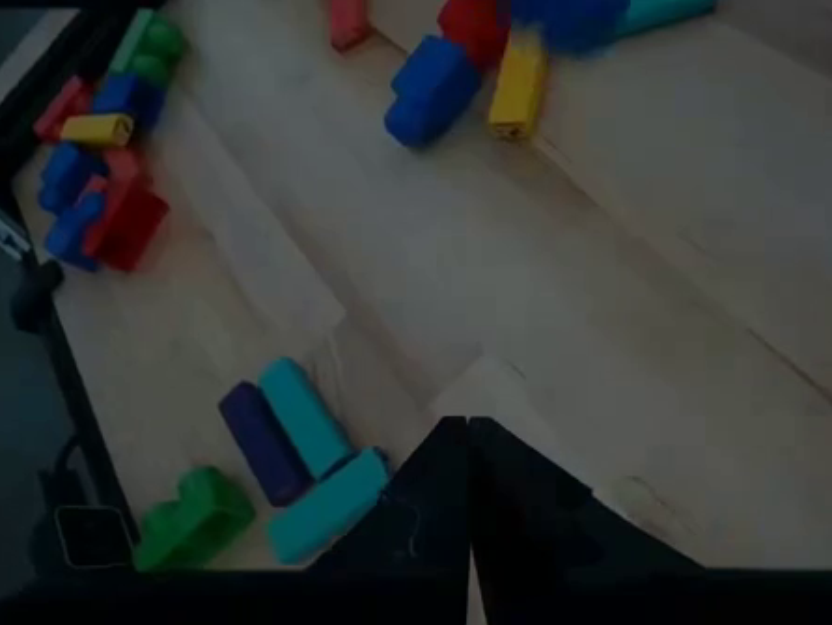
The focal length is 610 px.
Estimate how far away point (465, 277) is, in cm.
33.1
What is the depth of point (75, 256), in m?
0.47
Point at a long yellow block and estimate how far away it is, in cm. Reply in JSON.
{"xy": [525, 62], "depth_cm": 33.8}
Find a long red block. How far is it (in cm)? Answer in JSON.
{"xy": [73, 101], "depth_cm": 52.7}
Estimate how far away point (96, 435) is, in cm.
42.7
